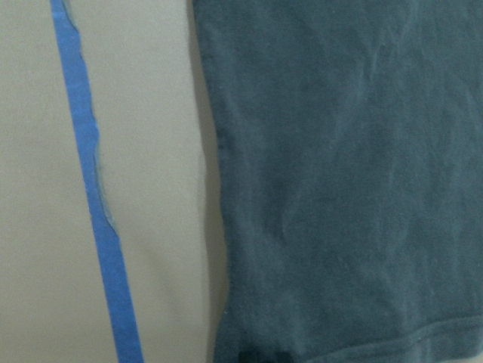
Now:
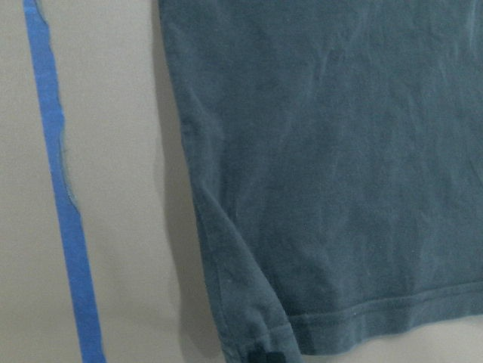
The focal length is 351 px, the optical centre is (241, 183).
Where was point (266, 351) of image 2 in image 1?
out of view
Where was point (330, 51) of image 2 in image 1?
[381, 46]
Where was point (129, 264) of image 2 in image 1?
[173, 290]
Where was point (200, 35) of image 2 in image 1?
[240, 35]
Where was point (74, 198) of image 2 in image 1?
[111, 219]
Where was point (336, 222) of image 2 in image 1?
[395, 236]
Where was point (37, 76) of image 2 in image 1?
[68, 86]
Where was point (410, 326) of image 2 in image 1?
[480, 348]
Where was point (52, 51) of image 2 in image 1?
[83, 59]
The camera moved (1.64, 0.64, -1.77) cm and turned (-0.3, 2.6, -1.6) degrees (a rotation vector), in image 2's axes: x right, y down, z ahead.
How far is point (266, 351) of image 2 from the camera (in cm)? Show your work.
Match in image 1: out of view, so can't triangulate
Depth by eye: about 15.9 cm
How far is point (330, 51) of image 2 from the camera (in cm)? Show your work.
Match in image 1: (381, 46)
Lens distortion: small
Without the rotation = (381, 46) rotated by (0.3, -2.6, 1.6) degrees = (367, 50)
Disparity in x = 367 - 330 = 37 px
Pixels from centre = 367 - 241 = 126 px
Depth = (focal length * move right - pixels from centre * move ahead) / disparity = (351 * 1.64 - 126 * (-1.77)) / 37 = (575.64 - (-223.02)) / 37 = 798.66 / 37 = 21.6 cm
